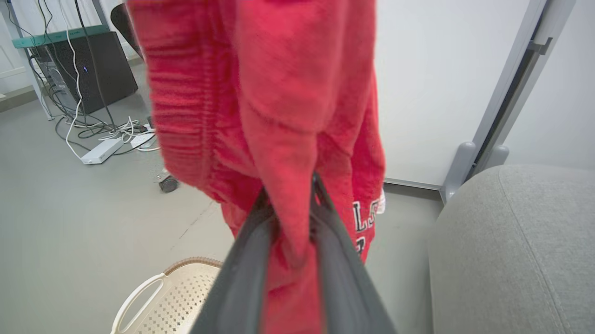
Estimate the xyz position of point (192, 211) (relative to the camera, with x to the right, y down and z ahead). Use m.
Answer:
(-0.346, 0.153, 0.762)

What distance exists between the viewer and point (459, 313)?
0.964ft

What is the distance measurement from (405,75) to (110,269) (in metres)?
0.93

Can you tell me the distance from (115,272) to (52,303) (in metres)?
0.15

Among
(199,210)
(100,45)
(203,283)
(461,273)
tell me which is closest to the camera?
(461,273)

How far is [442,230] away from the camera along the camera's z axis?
42.9 centimetres

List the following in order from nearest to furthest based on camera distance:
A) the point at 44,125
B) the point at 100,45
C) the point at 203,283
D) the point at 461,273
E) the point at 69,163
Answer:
the point at 461,273, the point at 203,283, the point at 69,163, the point at 44,125, the point at 100,45

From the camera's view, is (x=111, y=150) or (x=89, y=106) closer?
(x=111, y=150)

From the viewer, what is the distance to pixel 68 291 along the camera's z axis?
55.3cm

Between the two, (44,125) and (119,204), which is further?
(44,125)

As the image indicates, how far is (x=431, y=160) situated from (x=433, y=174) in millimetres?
57

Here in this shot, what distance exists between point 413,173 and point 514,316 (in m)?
0.53

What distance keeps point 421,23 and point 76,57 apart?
184.2 centimetres

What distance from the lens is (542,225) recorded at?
0.25 meters

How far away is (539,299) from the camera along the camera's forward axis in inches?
7.93

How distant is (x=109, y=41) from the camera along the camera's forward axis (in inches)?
65.14

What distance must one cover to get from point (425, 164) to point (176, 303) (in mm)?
729

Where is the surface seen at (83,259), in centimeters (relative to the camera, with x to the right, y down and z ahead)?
(-61.2, 27.0, 63.0)

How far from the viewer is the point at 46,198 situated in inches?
33.49

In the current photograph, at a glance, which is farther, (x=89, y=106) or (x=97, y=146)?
(x=89, y=106)

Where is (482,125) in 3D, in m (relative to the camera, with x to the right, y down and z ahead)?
(0.480, -0.105, 0.561)

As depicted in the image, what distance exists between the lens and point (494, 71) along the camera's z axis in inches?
19.21

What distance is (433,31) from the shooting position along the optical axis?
0.48 metres
